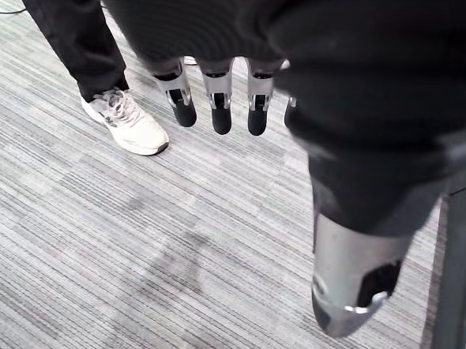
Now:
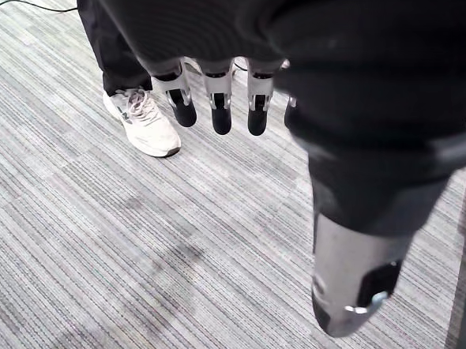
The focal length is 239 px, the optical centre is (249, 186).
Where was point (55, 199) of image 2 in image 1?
[60, 212]
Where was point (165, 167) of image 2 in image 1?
[158, 164]
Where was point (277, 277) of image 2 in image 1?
[278, 249]
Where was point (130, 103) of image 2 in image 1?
[111, 107]
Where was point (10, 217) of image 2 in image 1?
[22, 236]
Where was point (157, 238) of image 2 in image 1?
[164, 232]
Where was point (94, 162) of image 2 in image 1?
[88, 170]
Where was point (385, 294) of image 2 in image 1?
on the gripper
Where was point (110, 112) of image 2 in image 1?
[92, 117]
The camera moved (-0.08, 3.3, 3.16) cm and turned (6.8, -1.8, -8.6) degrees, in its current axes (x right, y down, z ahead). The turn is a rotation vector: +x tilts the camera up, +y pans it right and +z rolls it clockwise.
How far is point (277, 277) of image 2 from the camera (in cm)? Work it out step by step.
In image 1: (278, 249)
Lens distortion: small
With the camera's turn undone = (278, 249) rotated by (-6.8, 1.8, 8.6) degrees = (275, 285)
Shift in y = 285 - 277 = 8 px, too small to triangulate
Estimated depth ≈ 52.1 cm
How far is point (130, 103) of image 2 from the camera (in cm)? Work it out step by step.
In image 1: (111, 107)
Lens distortion: small
With the camera's turn undone = (111, 107) rotated by (-6.8, 1.8, 8.6) degrees = (136, 120)
Shift in y = 120 - 103 = 17 px
Pixels from centre = 120 - 186 = -66 px
Depth = (focal length * move down - pixels from centre * move ahead) / shift = (239 * 3.3 - (-66) * 3.16) / 17 = (788.7 - (-208.56)) / 17 = 997.26 / 17 = 58.7 cm
